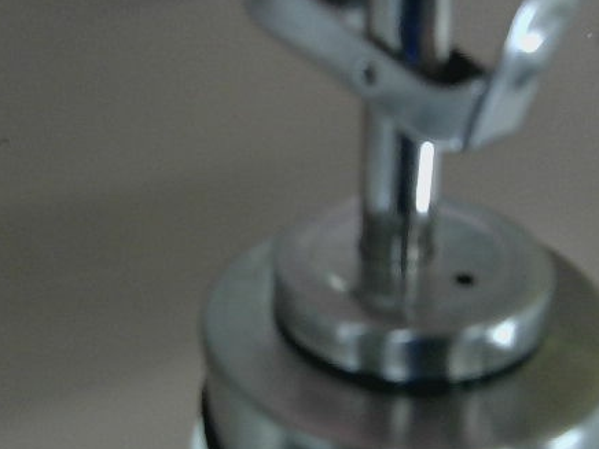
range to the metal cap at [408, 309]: 0.10 metres
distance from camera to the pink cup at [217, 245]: Pink cup not visible
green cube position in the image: Green cube not visible
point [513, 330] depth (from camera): 0.10 metres
